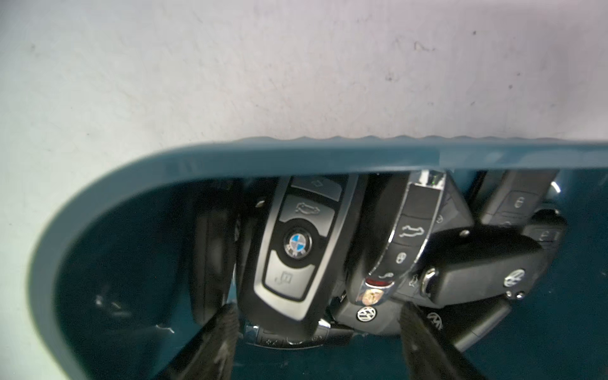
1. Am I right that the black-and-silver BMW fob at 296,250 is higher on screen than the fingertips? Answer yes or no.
yes
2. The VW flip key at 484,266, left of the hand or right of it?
right
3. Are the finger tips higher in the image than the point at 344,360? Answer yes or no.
yes
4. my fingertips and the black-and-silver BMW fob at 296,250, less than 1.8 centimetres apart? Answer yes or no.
no
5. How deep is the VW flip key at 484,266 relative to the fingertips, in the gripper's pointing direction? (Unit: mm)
roughly 17 millimetres
